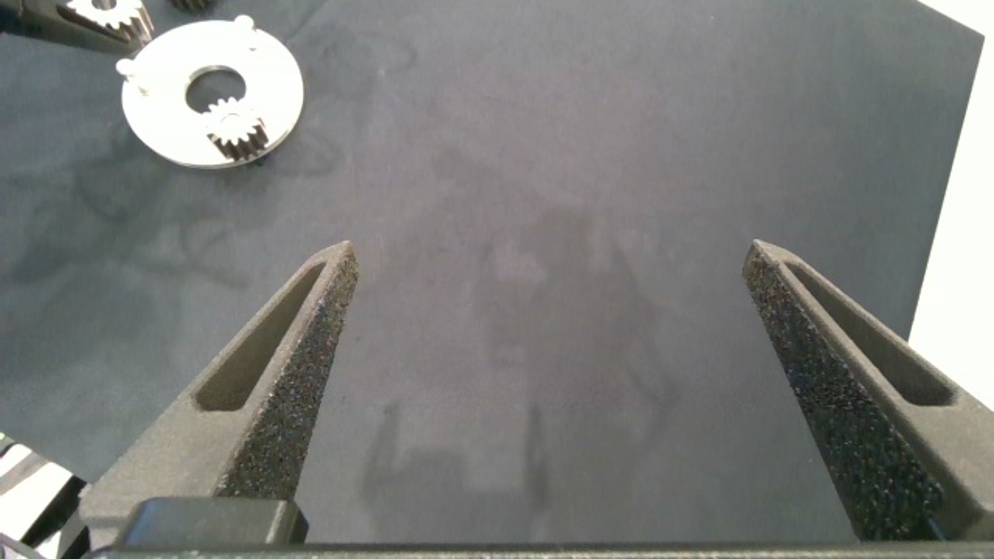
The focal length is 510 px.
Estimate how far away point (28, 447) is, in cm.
33.6
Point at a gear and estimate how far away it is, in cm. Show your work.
Location: (236, 129)
Edges: (217, 147), (253, 110)
Size in pixels = √((253 - 217)² + (147 - 110)²) = 52 px
Real size ≈ 4.0 cm
Distance = focal length × real size / size in pixels = 510 × 4.0 / 52 = 39.2 cm
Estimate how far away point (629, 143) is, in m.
0.465
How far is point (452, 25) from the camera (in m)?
0.476
